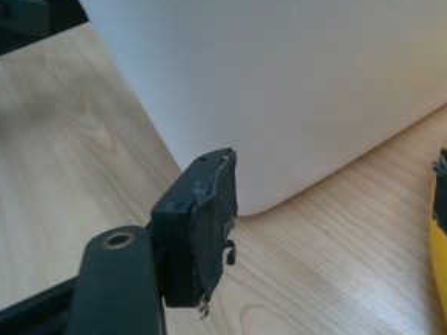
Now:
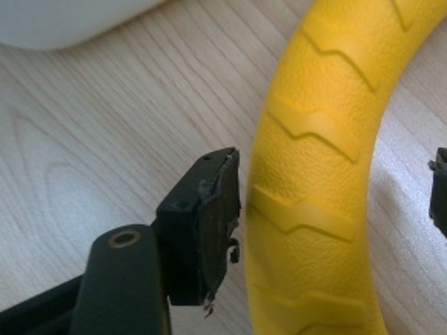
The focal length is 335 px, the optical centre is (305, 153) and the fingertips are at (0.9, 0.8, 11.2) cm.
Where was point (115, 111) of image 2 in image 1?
[295, 257]
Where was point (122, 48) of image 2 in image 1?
[293, 213]
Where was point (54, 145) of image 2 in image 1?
[246, 290]
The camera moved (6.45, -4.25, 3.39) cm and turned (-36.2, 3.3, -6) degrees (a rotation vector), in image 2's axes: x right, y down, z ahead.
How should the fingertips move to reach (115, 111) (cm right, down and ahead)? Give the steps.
Match in image 1: (295, 257)
Lens distortion: small
Without the rotation = (295, 257) rotated by (36.2, -3.3, 6) degrees = (275, 35)
Parallax in x = 275 − 115 = 160 px
Pixels from centre = 275 − 305 = -30 px
Depth = (focal length × move right − pixels from centre × move ahead) ÷ parallax = (335 × 6.45 − (-30) × 3.39) ÷ 160 = (2160.75 − (-101.7)) ÷ 160 = 2262.45 ÷ 160 = 14.1 cm
Right of the camera = (x − centre x) × depth ÷ focal length = (115 − 305) × 14.1 ÷ 335 = -8.0 cm
Down from the camera = (y − centre y) × depth ÷ focal length = (111 − 153) × 14.1 ÷ 335 = -1.8 cm
Offset = (right, down, depth) − fingertips = (-8.0, -1.8, 14.1) − (0.9, 0.8, 11.2) = (-8.9, -2.6, 2.9) cm
Between the fingers? no
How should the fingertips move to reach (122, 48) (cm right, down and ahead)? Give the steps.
Match in image 1: (293, 213)
Lens distortion: small
Without the rotation = (293, 213) rotated by (36.2, -3.3, 6) degrees = (276, -14)
Parallax in x = 276 − 122 = 154 px
Pixels from centre = 276 − 305 = -29 px
Depth = (focal length × move right − pixels from centre × move ahead) ÷ parallax = (335 × 6.45 − (-29) × 3.39) ÷ 154 = (2160.75 − (-98.31)) ÷ 154 = 2259.06 ÷ 154 = 14.7 cm
Right of the camera ≈ -8.2 cm
Down from the camera ≈ -4.6 cm
Offset = (right, down, depth) − fingertips = (-8.2, -4.6, 14.7) − (0.9, 0.8, 11.2) = (-9.1, -5.4, 3.5) cm
Between the fingers? no
